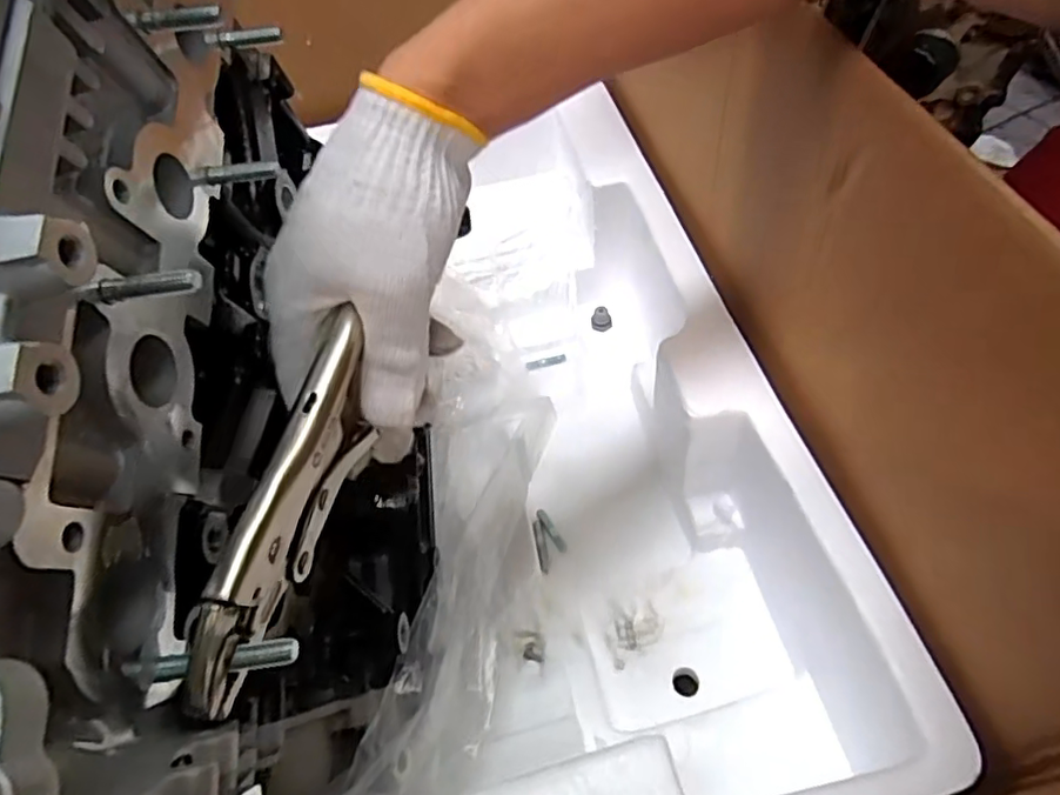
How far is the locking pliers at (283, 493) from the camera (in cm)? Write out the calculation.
Edges: (362, 330), (183, 714)
Actual size parallel to the image plane ≈ 16.4 cm
Size in pixels = sqrt((362 - 183)^2 + (714 - 330)^2) = 424 px
Focal length ≈ 660 px
Depth = focal length * actual size / size in pixels = 660 * 16.4 / 424 = 25.5 cm
